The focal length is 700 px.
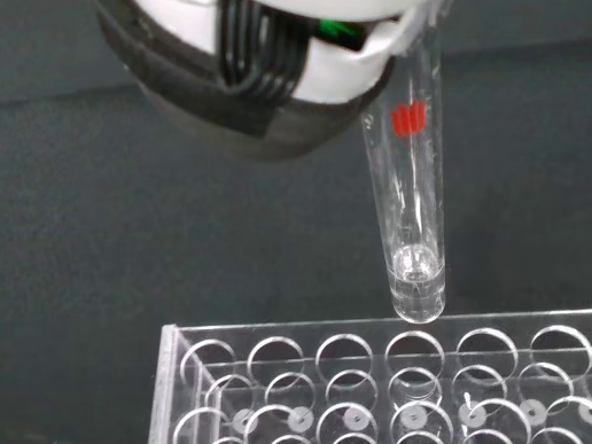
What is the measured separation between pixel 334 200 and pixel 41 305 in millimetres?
154

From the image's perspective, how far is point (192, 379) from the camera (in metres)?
0.26

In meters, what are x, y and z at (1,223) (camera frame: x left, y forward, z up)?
(0.157, 0.377, -0.001)

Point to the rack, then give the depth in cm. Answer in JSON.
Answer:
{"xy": [423, 409], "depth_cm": 28.9}

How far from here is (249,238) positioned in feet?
1.15

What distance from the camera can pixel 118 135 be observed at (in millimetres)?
399

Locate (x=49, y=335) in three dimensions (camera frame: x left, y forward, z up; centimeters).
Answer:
(11.8, 33.8, -5.4)

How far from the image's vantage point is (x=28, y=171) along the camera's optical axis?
39.4 centimetres

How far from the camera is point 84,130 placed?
1.326 feet

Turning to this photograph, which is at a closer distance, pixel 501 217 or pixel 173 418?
pixel 173 418

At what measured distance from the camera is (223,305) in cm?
33.4

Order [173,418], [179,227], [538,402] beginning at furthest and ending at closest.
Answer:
[179,227]
[538,402]
[173,418]

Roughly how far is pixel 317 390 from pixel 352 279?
5.9cm

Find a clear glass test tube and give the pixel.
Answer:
(410, 197)

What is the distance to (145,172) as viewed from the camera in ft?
1.25

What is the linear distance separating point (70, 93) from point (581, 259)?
298 millimetres

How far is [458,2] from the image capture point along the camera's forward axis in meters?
0.42

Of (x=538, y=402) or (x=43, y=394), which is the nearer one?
(x=538, y=402)

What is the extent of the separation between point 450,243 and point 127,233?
16.3 cm
